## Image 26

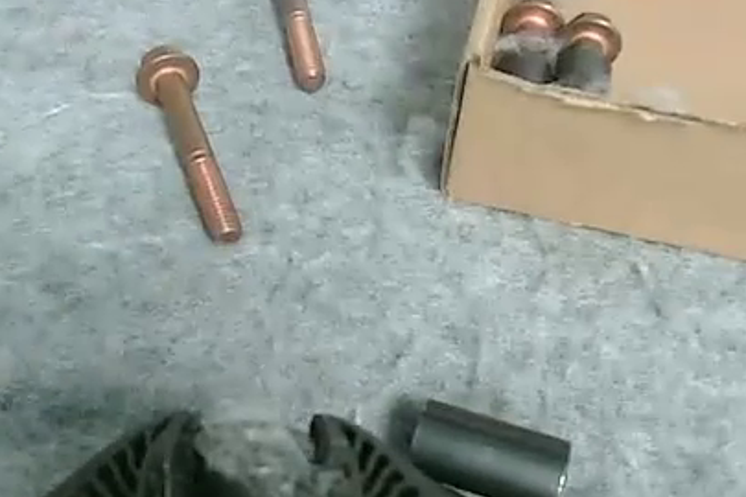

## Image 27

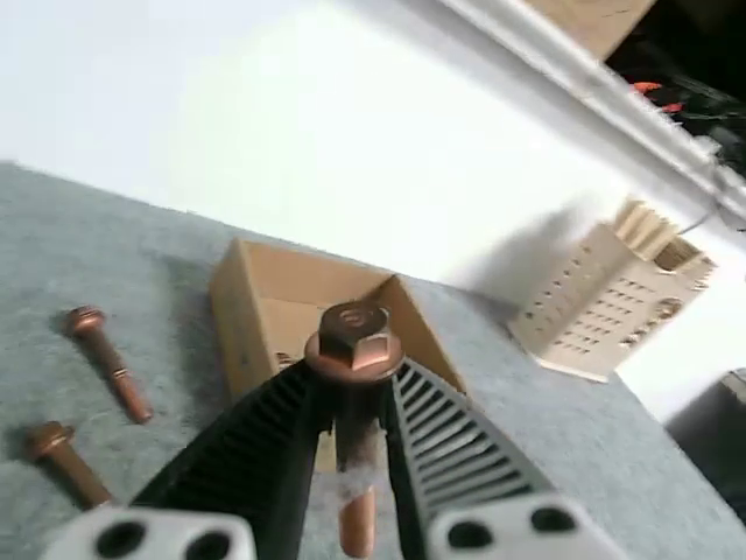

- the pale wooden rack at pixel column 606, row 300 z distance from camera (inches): 21.2
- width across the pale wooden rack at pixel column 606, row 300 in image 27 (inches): 4.8
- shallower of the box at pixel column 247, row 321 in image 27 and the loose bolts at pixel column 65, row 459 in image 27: loose bolts
